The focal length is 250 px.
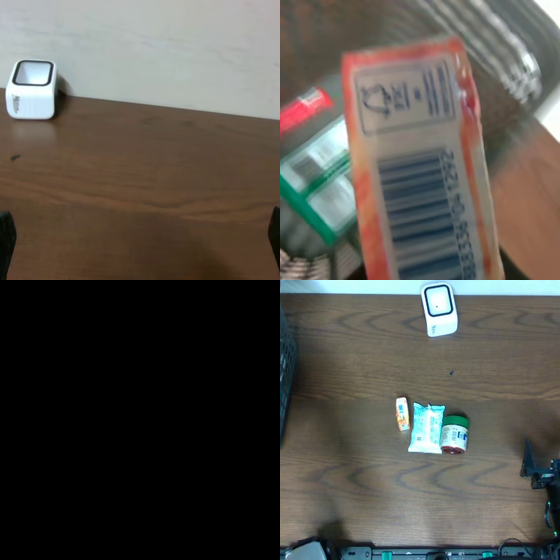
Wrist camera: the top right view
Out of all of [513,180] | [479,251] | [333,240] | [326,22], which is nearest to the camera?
[479,251]

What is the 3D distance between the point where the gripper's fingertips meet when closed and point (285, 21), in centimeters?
30.5

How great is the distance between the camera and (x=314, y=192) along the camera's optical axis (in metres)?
0.392

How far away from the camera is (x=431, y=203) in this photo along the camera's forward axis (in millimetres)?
62

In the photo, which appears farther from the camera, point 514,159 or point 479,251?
point 514,159

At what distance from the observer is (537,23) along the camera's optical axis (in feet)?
0.923

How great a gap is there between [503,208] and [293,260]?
37.9cm

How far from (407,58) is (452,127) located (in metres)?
0.021

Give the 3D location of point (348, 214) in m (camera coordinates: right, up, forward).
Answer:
(-0.108, -0.114, 0.393)

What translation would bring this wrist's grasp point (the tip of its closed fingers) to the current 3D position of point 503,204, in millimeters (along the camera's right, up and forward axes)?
(168, -100, 415)

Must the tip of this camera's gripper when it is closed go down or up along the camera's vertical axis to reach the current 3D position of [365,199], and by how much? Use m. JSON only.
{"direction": "up", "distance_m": 0.019}

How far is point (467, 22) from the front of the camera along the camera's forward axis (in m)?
0.348

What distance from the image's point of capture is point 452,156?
0.063 meters

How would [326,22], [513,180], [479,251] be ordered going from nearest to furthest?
[479,251] < [326,22] < [513,180]

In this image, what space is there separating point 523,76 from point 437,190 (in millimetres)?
306

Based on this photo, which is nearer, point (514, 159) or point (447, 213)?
point (447, 213)

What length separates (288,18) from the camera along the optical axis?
29.4 cm

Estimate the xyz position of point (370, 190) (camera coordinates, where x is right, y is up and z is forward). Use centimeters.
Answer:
(-1.2, -1.2, 6.2)

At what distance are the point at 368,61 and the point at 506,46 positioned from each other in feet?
1.014

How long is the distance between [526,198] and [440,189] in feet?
1.744

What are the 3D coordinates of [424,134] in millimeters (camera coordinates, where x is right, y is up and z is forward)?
(1, 1, 63)

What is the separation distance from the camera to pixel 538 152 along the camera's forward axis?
577 millimetres

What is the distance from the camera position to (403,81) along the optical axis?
0.210ft

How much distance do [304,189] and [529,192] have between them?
0.441 metres

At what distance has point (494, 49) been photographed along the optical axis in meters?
0.344

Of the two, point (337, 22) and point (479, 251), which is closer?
point (479, 251)

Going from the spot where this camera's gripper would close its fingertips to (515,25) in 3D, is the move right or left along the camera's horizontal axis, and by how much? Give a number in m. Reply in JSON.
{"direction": "right", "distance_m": 0.112}
